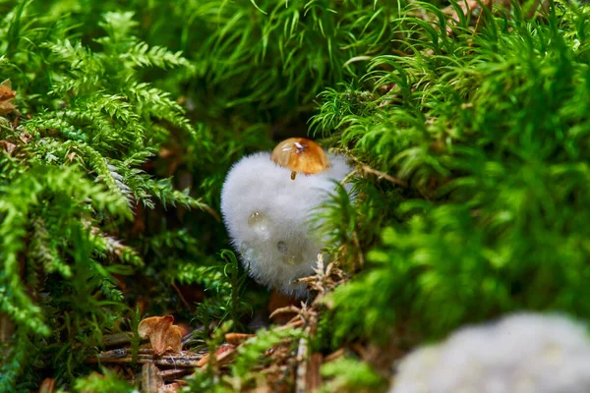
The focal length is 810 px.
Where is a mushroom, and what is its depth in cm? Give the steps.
Location: (278, 210)
Edge pixels: (263, 283), (294, 140)
Apparent size = sqrt((294 - 263)^2 + (283 - 140)^2) = 146 px
Physical size: about 2.1 cm
Distance from the camera = focal length * physical size / apparent size = 810 * 2.1 / 146 = 11.7 cm
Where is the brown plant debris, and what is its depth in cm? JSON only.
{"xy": [161, 334], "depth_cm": 11.2}
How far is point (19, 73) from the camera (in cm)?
12.6
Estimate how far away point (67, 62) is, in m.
0.127
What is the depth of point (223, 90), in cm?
14.2
